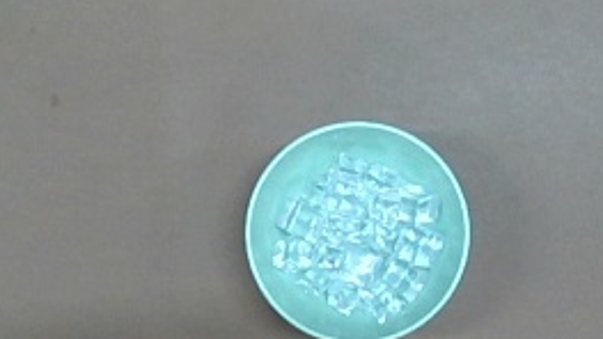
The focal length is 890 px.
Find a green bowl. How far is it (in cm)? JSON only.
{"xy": [303, 163], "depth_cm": 55.8}
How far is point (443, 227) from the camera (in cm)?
55.7
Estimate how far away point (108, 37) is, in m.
0.581
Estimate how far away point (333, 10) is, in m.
0.577
